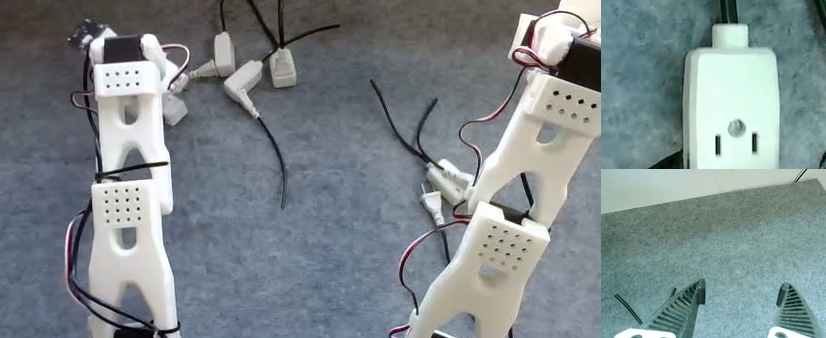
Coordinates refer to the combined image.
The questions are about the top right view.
Query: Is the point at (816, 91) nearer the camera than the white outlet socket @ (730, 128), or is it the reverse?
Result: the white outlet socket @ (730, 128)
Query: More than 0.05 m between the camera and the point at (703, 43)? (Y/N)
Result: Y
Query: Please compute the straight-line distance between the white outlet socket @ (730, 128) and the point at (722, 18).
Result: 0.038 m
